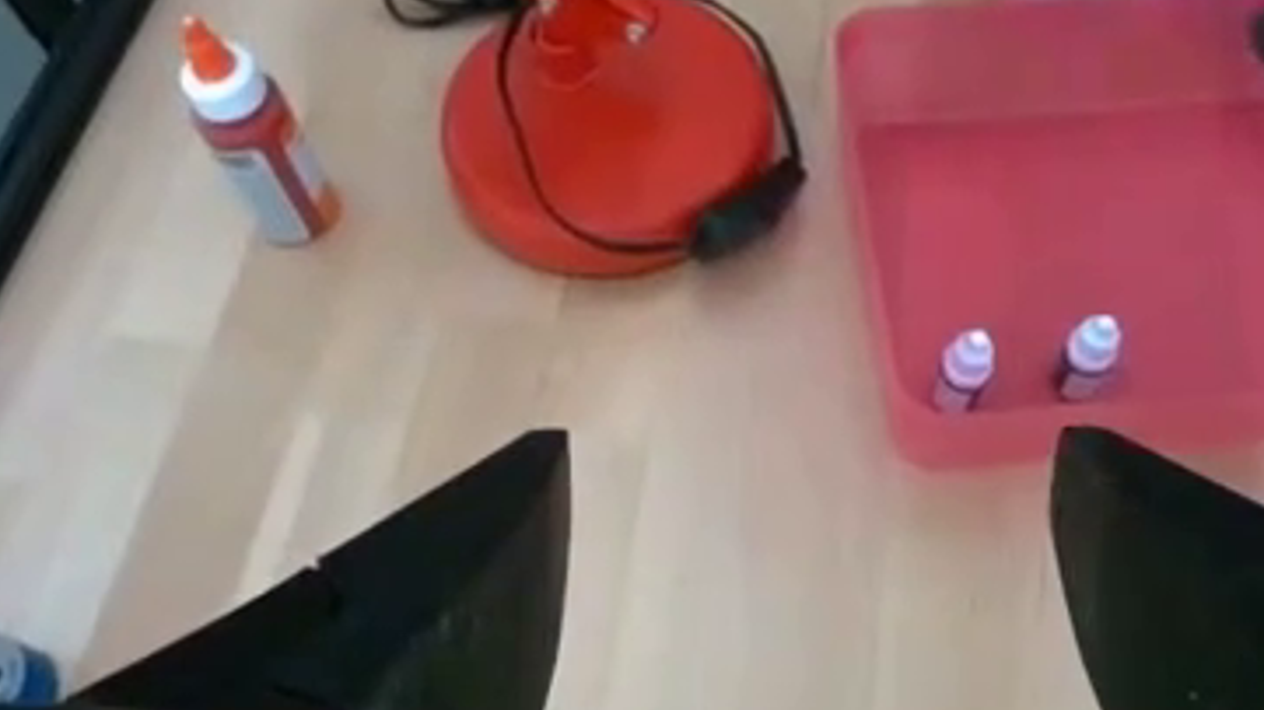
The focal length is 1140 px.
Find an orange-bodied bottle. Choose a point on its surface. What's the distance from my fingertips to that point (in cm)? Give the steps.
Where the fingertips would meet: pixel (826, 482), depth ≈ 11.0 cm
Orange-bodied bottle: pixel (246, 127), depth ≈ 42.7 cm
Forward = object depth − fingertip depth = 42.7 − 11.0 = 31.7 cm
Right of the fingertips ≈ -19.0 cm
Down from the fingertips ≈ -7.8 cm
Distance = √(forward² + right² + down²) = √(31.7² + (-19.0)² + (-7.8)²) = 37.8 cm
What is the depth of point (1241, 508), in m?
0.085
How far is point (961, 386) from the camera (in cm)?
42.6
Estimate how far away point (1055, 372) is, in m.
0.453
